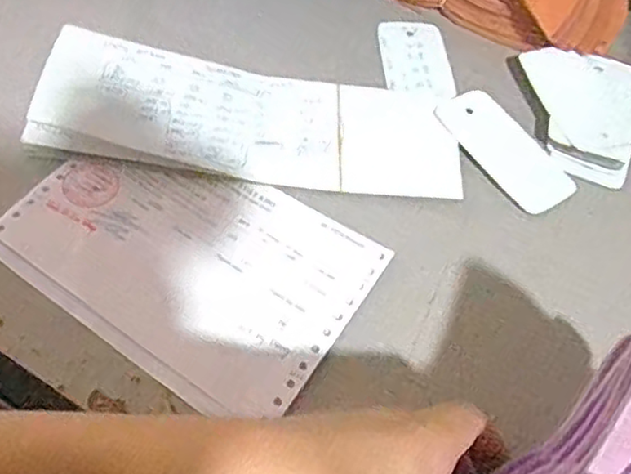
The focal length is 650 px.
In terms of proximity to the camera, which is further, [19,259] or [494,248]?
[494,248]

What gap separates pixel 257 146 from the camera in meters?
0.44

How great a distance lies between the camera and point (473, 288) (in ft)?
1.35

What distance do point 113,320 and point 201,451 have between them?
17.0cm

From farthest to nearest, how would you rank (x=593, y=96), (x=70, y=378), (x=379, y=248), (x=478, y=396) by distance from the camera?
(x=593, y=96) → (x=379, y=248) → (x=478, y=396) → (x=70, y=378)

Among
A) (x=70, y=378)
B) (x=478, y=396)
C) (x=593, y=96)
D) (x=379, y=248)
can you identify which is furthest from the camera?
(x=593, y=96)

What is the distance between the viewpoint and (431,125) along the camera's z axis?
1.557 feet

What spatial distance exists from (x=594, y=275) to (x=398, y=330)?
0.443 ft

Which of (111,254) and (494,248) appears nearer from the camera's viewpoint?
(111,254)

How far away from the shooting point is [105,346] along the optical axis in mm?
349

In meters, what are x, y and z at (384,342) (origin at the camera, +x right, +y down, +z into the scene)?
(0.039, 0.061, 0.381)

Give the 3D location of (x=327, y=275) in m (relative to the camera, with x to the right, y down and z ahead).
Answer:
(0.007, 0.023, 0.396)

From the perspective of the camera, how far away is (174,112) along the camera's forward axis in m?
0.44

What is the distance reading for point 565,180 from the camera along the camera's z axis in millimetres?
467

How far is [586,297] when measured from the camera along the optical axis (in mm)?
417

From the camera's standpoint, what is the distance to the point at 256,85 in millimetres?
476

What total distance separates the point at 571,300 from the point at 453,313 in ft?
0.24

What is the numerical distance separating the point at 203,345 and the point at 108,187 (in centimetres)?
12.5

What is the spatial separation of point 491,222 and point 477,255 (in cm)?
2.8

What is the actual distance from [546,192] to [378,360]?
0.580 ft

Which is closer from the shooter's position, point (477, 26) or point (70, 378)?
point (70, 378)

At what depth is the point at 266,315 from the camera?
1.236 ft

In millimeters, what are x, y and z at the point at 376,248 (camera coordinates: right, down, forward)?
(37, 7, 411)
